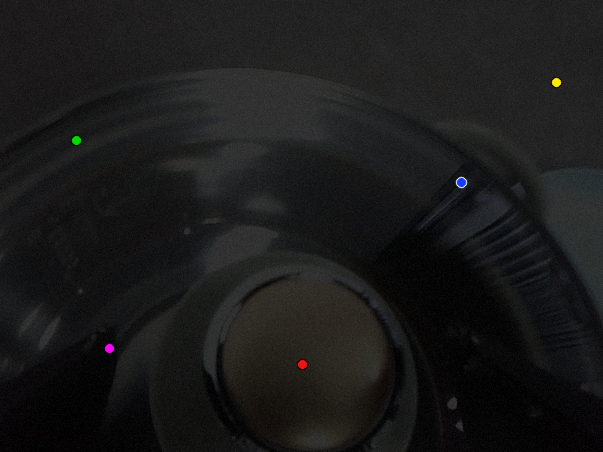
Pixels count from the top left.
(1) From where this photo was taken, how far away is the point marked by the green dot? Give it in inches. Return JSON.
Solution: {"answer_in": 7.8}
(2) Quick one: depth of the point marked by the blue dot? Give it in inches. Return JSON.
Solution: {"answer_in": 9.0}
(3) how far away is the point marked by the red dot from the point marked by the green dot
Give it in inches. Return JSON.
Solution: {"answer_in": 4.9}
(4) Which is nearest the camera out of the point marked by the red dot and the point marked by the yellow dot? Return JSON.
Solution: {"answer": "point marked by the red dot"}
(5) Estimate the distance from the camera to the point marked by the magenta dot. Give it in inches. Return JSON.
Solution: {"answer_in": 4.9}
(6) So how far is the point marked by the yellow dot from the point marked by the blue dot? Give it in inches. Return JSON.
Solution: {"answer_in": 10.5}
